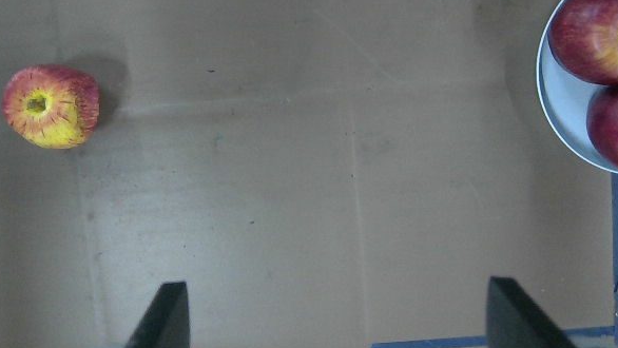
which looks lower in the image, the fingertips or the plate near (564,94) In the image, the fingertips appear lower than the plate near (564,94).
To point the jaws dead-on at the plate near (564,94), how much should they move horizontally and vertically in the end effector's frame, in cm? It's 21.3cm to the right and 5.2cm up.
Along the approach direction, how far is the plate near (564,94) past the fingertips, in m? Looks like 0.259m.
